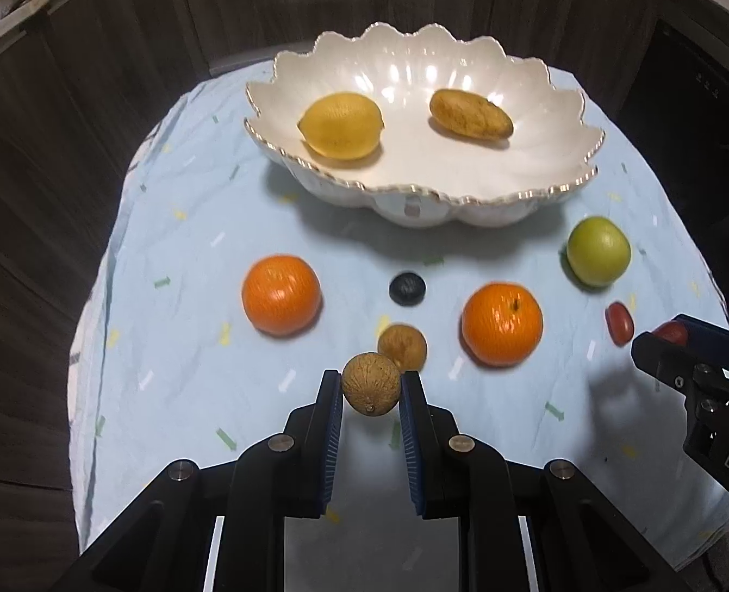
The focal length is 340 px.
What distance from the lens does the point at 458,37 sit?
20.19 inches

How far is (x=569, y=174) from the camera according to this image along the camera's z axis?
0.628 ft

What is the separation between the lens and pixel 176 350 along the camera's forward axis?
0.614 feet

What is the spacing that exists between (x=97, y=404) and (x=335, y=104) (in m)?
0.27

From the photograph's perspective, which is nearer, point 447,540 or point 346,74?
point 447,540

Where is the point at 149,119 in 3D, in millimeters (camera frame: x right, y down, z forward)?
(-522, -426, 604)

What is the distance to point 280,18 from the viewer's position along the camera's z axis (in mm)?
460

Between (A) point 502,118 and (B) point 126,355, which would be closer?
(B) point 126,355

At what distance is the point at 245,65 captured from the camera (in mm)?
542

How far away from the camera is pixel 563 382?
0.17 m

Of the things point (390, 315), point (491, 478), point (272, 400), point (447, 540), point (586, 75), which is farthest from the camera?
point (586, 75)

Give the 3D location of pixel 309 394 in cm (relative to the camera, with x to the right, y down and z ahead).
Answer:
(-3.0, 5.4, 17.7)

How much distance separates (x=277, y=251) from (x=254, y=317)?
6.2 centimetres

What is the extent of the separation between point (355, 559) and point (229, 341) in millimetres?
144

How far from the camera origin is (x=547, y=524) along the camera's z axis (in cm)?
5.0

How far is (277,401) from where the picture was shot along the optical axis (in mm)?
175
